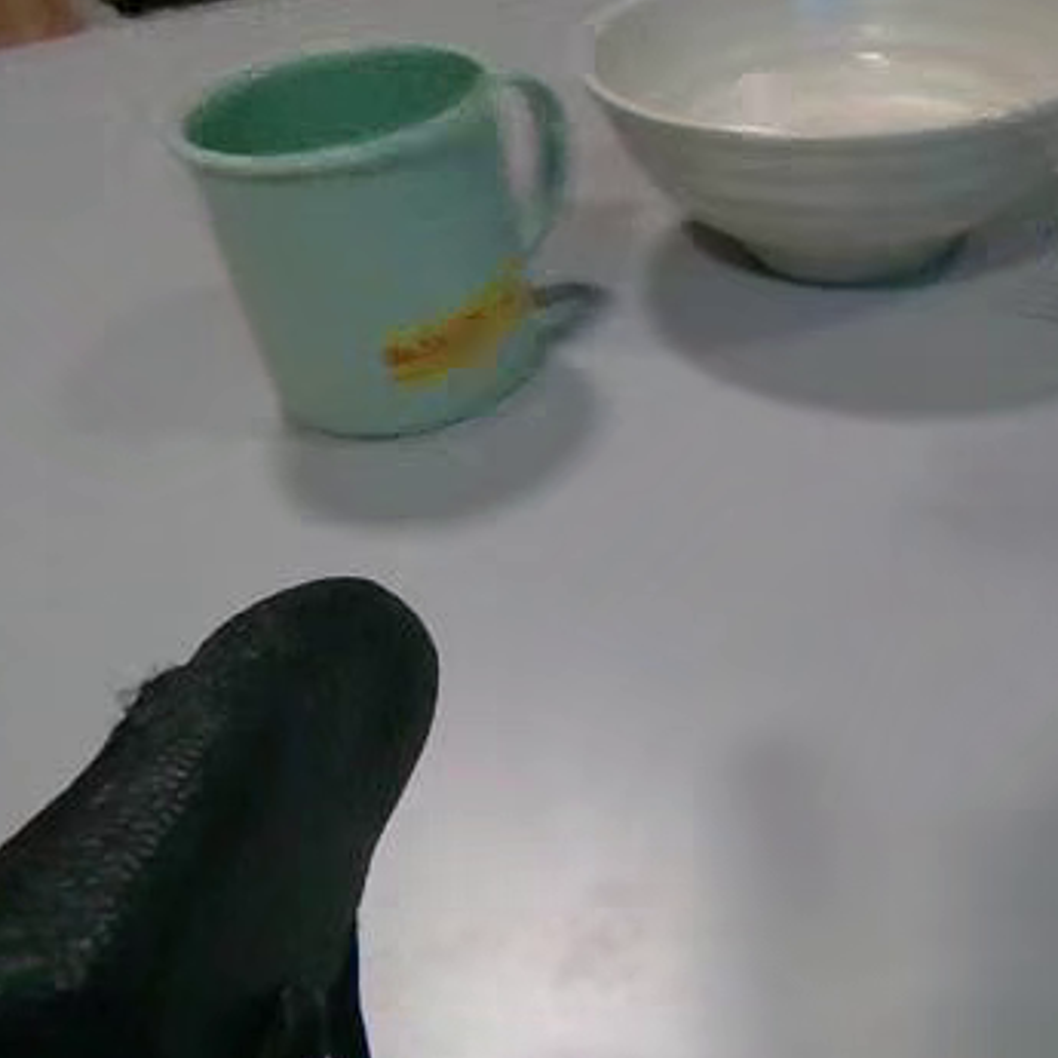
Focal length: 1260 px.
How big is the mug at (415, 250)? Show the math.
Real span ≈ 10.6 cm
Endpoints: (332, 49), (482, 412)
Span in the image = √((482 - 332)² + (412 - 49)²) = 393 px
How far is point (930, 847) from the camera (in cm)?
22.1
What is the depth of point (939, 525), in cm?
28.5
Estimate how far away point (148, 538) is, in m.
0.305
